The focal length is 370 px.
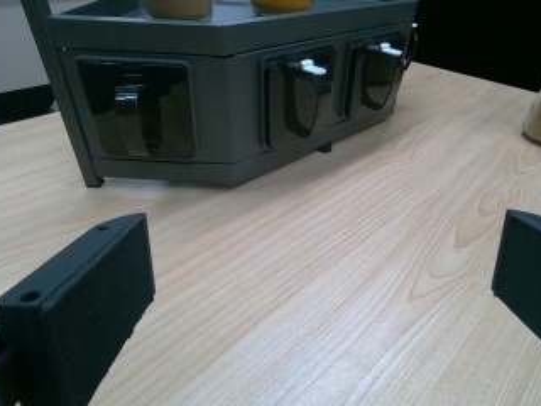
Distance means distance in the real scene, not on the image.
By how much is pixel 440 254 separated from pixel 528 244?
0.785ft

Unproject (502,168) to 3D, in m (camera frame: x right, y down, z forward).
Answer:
(0.279, -0.041, 0.427)

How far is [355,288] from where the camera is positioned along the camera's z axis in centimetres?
27.7

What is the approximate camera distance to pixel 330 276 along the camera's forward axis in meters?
0.287

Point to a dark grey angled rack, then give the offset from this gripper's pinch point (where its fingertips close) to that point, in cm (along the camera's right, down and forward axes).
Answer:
(230, 83), offset (-4.8, -11.1, 20.9)

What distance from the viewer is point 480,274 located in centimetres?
28.8

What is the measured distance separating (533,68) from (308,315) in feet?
2.876

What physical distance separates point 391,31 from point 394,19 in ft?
0.043

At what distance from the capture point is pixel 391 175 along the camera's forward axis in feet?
1.361

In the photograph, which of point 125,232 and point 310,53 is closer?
point 125,232

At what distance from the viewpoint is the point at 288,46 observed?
13.54 inches

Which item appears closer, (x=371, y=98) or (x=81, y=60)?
(x=81, y=60)

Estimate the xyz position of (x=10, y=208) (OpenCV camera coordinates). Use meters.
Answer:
(-0.248, 0.006, 0.359)

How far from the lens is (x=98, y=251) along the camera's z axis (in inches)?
2.97

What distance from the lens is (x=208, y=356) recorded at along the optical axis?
231 mm

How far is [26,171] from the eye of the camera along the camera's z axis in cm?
41.5

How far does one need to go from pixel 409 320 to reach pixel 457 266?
0.253 feet

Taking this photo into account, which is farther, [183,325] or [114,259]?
[183,325]
